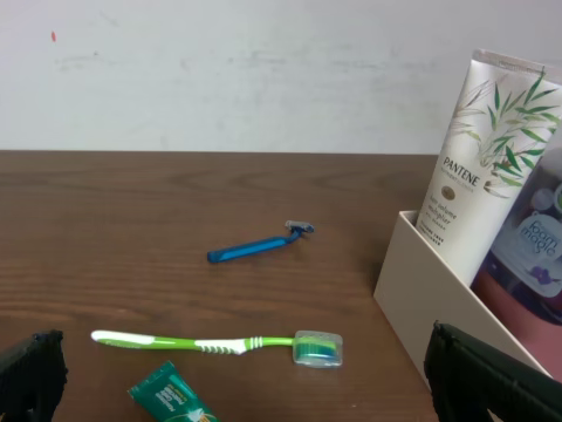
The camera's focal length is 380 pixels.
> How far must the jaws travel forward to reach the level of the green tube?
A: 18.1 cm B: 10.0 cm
B
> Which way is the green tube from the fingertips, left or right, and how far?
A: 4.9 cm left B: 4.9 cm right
A
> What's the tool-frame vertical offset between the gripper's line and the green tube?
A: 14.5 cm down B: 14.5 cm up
A
